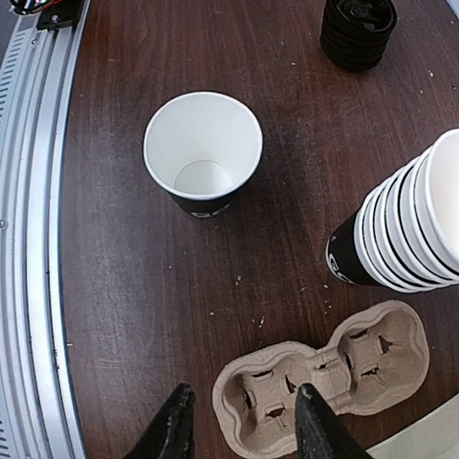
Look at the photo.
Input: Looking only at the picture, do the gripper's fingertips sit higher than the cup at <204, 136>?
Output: no
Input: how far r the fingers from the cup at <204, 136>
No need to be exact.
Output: 0.25 m
